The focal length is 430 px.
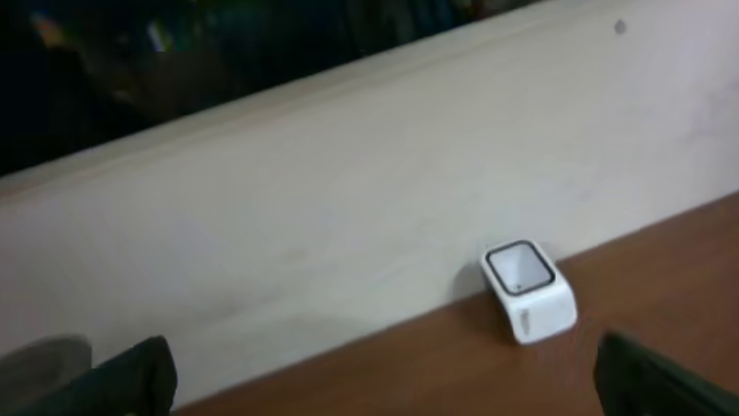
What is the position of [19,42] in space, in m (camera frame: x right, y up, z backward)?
(-0.419, 0.198, -0.527)

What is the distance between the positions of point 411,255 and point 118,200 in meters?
0.402

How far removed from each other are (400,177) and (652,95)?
1.339 ft

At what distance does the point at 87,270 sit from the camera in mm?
577

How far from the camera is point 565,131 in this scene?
2.041 feet

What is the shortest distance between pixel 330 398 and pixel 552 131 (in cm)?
49.6

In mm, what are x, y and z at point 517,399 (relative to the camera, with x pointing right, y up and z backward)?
(177, -228, -502)

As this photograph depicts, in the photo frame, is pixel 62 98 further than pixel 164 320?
No

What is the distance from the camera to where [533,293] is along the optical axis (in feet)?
1.820

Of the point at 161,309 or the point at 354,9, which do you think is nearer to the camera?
the point at 354,9

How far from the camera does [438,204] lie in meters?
0.628

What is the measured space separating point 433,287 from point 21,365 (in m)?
0.500

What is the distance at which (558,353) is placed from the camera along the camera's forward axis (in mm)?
541

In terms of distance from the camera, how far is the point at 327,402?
589 millimetres

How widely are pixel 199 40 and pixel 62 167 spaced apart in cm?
22.9

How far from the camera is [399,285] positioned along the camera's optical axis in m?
0.667

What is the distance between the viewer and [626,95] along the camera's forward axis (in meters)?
0.619

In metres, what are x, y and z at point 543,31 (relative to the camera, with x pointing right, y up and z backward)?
(0.234, 0.238, -0.563)

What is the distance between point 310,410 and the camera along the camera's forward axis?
58.6 centimetres

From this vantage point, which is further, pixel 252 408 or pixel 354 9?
pixel 252 408

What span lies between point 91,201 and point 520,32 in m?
0.594
